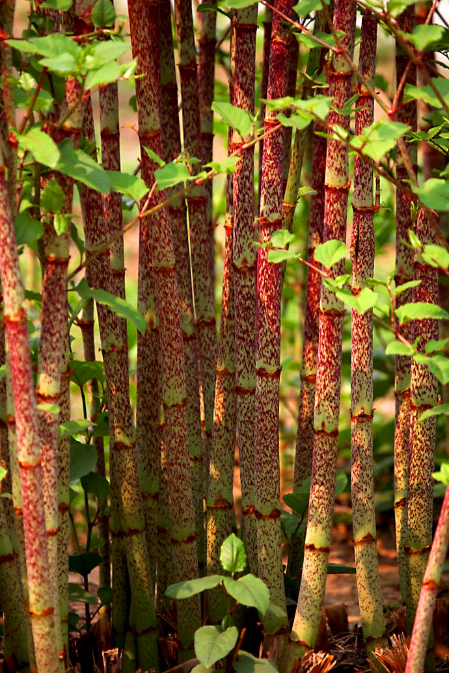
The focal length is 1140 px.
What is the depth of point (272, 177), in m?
1.264
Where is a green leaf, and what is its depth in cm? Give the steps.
Position in the image: (113, 304)
Endpoints: (78, 285), (146, 324)
Apparent size = sqrt((146 - 78)^2 + (324 - 285)^2) = 78 px
True size ≈ 7.5 cm
Distance = focal length * true size / apparent size = 1140 * 7.5 / 78 = 109.6 cm
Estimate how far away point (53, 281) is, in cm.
110.8
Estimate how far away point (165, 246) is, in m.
1.251
